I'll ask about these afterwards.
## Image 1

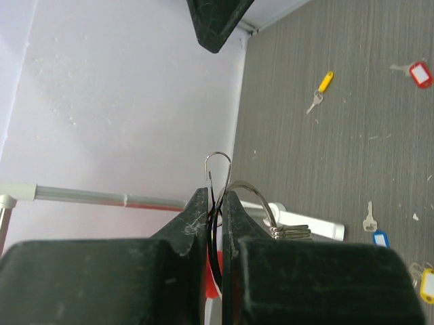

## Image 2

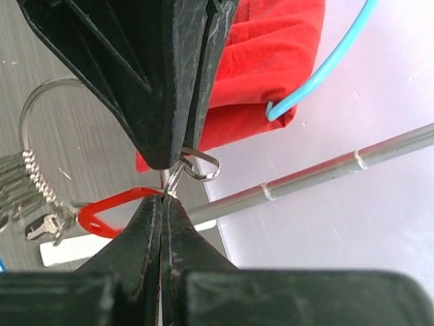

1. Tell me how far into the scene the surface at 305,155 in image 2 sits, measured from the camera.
about 75.4cm
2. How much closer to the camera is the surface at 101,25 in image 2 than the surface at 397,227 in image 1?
30.7cm
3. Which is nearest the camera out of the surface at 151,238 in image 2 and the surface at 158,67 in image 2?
the surface at 151,238 in image 2
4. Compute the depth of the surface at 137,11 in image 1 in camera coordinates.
about 70.4cm
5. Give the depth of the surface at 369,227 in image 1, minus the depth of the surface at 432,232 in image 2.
-19.2cm
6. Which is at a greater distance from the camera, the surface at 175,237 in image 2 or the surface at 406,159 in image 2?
the surface at 406,159 in image 2
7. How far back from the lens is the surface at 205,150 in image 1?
about 82.1cm
